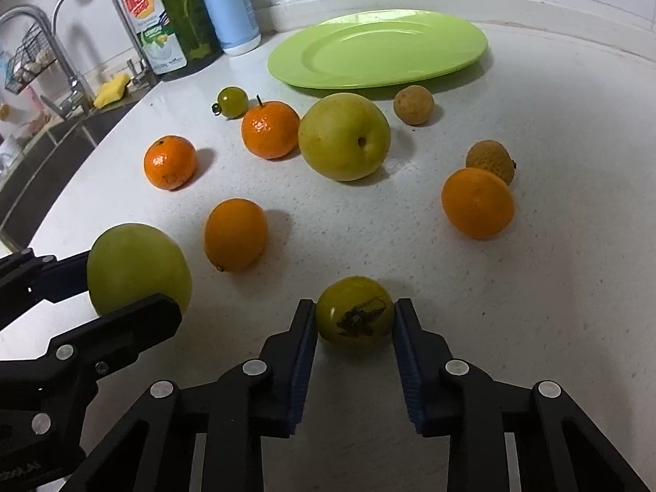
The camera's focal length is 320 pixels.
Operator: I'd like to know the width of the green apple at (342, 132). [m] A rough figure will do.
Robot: Roughly 0.05 m
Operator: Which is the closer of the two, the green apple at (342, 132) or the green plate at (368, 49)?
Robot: The green apple
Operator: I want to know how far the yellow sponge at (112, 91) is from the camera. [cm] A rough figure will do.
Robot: Roughly 46 cm
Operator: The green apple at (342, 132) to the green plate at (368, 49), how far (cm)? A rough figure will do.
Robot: Roughly 20 cm
